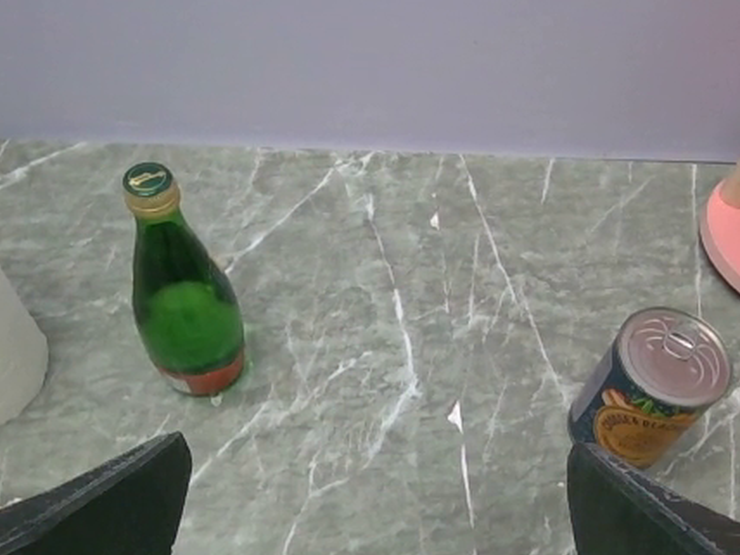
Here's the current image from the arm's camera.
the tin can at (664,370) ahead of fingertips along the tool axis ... 189 millimeters
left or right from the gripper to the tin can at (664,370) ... Right
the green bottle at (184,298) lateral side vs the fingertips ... Left
